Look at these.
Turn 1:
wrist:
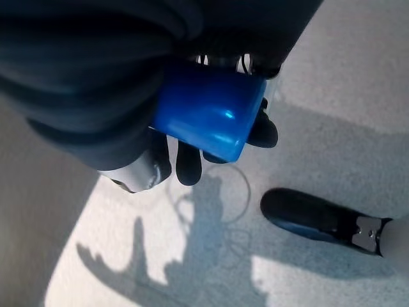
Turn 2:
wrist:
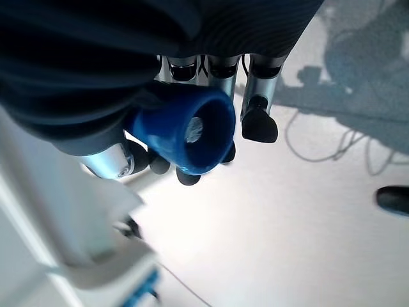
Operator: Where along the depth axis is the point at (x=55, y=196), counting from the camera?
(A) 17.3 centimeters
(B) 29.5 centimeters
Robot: A
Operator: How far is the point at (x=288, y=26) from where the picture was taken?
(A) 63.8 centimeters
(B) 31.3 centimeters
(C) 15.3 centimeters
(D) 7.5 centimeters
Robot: D
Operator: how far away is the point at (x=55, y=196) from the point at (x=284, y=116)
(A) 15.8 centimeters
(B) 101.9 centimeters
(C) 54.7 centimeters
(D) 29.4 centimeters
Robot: C
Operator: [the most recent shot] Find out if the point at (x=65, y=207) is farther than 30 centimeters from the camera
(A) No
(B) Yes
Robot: A
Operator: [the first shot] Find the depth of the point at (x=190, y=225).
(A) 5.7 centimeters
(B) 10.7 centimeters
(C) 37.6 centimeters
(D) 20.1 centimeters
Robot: C
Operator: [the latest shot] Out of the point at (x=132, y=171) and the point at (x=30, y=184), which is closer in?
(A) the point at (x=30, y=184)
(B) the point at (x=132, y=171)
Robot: B
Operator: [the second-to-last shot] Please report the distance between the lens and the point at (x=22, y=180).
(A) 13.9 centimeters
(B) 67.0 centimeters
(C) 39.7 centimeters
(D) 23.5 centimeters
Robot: C
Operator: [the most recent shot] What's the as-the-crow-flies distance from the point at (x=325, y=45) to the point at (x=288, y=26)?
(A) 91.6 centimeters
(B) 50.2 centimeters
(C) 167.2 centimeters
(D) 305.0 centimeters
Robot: B
